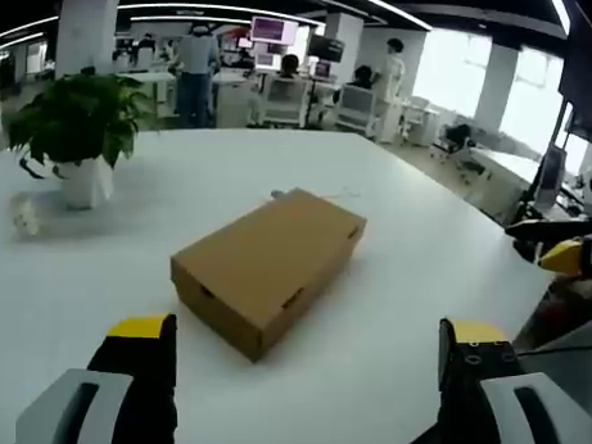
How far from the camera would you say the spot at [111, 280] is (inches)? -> about 14.4 in
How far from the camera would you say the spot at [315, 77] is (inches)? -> about 144.6 in
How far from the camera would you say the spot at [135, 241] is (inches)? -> about 17.9 in
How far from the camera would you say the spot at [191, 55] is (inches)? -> about 87.2 in
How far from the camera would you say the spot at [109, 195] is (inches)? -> about 21.6 in
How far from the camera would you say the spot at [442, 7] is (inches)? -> about 127.9 in
